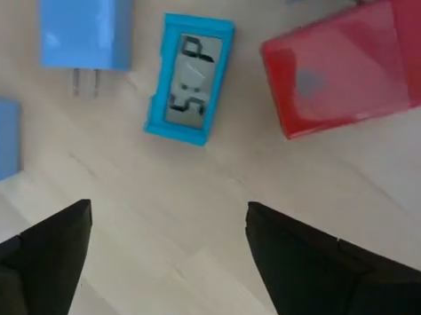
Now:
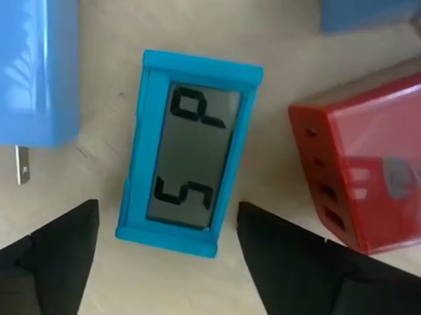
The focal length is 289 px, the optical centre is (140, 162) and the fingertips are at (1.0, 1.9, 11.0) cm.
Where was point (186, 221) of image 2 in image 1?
[188, 124]
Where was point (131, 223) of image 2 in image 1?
[154, 123]
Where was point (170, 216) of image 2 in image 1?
[179, 121]
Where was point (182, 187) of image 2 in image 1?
[186, 100]
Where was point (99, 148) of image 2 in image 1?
[143, 82]
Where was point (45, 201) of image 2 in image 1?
[106, 114]
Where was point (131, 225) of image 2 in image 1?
[154, 124]
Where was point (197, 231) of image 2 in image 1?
[195, 130]
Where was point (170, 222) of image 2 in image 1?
[178, 124]
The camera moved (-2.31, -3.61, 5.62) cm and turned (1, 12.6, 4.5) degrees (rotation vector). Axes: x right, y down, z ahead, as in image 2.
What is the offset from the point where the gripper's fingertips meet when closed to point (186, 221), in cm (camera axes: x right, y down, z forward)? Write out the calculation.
Match in image 1: (188, 124)
Lens distortion: small
Without the rotation = (188, 124) rotated by (-1, -12.6, -4.5) degrees = (121, 128)
Disparity in y = 128 - 221 = -93 px
Pixels from centre = 128 - 162 = -34 px
Depth = (focal length * move down - pixels from centre * move ahead) / disparity = (289 * (-3.61) - (-34) * 5.62) / (-93) = (-1043.29 - (-191.08)) / (-93) = -852.21 / (-93) = 9.2 cm
Right of the camera = (x - centre x) * depth / focal length = (186 - 140) * 9.2 / 289 = 1.5 cm
Down from the camera = (y - centre y) * depth / focal length = (221 - 162) * 9.2 / 289 = 1.9 cm
Offset = (right, down, depth) - fingertips = (1.5, 1.9, 9.2) - (1.0, 1.9, 11.0) = (0.5, 0.0, -1.8) cm
If I closed now, would that point be between the fingertips? yes
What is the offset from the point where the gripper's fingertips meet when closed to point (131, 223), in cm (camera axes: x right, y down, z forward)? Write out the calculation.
Match in image 1: (154, 123)
Lens distortion: small
Without the rotation = (154, 123) rotated by (-1, -12.6, -4.5) degrees = (87, 129)
Disparity in y = 129 - 223 = -94 px
Pixels from centre = 129 - 162 = -33 px
Depth = (focal length * move down - pixels from centre * move ahead) / disparity = (289 * (-3.61) - (-33) * 5.62) / (-94) = (-1043.29 - (-185.46)) / (-94) = -857.83 / (-94) = 9.1 cm
Right of the camera = (x - centre x) * depth / focal length = (131 - 140) * 9.1 / 289 = -0.3 cm
Down from the camera = (y - centre y) * depth / focal length = (223 - 162) * 9.1 / 289 = 1.9 cm
Offset = (right, down, depth) - fingertips = (-0.3, 1.9, 9.1) - (1.0, 1.9, 11.0) = (-1.3, 0.0, -1.9) cm
If I closed now, would that point be between the fingertips? yes
